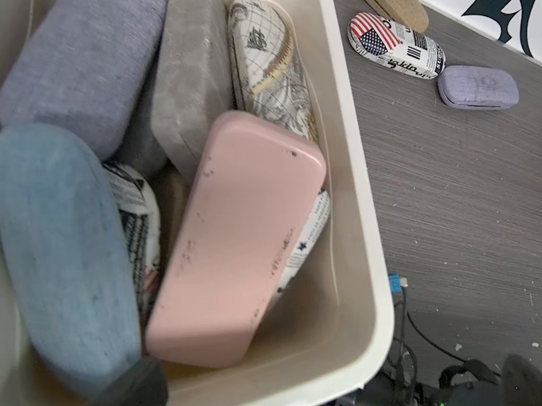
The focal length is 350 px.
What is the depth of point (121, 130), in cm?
20.0
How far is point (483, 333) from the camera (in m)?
0.46
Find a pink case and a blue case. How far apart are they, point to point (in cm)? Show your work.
Pink case: pixel (236, 238), depth ≈ 18.5 cm
Blue case: pixel (59, 249), depth ≈ 14.7 cm
Offset across the image ≈ 6.6 cm
Depth offset = 18.5 - 14.7 = 3.8 cm
Distance = sqrt(offset across the image^2 + depth offset^2) = sqrt(6.6^2 + 3.8^2) = 7.6 cm
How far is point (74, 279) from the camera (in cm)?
14.9
